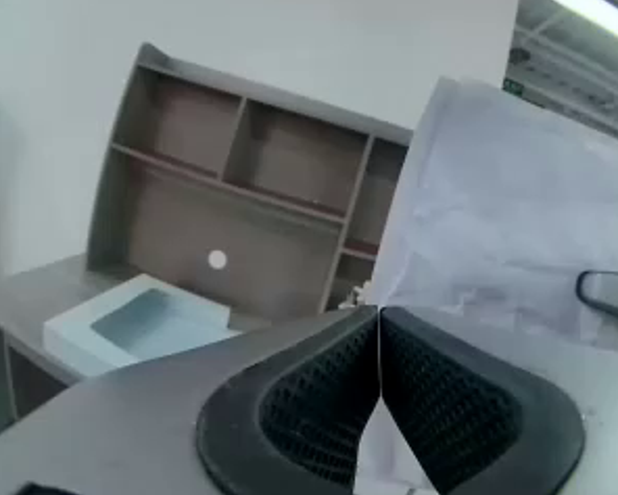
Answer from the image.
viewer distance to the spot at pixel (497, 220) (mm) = 218
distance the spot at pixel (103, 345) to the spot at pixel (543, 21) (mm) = 2969
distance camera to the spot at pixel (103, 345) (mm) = 528
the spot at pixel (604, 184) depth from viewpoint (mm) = 193
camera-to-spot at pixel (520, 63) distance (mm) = 2272
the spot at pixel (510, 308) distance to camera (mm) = 221
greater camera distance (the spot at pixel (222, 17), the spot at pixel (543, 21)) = spot at pixel (543, 21)
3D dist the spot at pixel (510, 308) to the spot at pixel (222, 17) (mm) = 976
